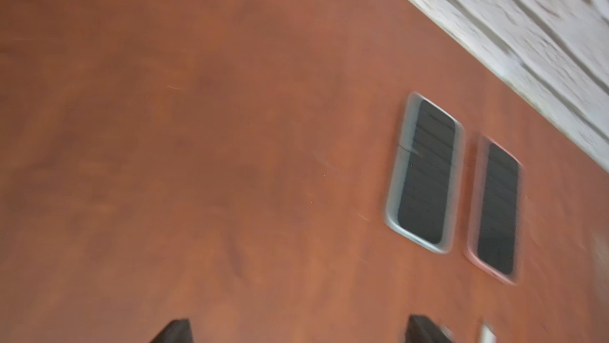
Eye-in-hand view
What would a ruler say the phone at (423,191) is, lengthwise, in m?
The physical length of the phone at (423,191) comes to roughly 0.15m.

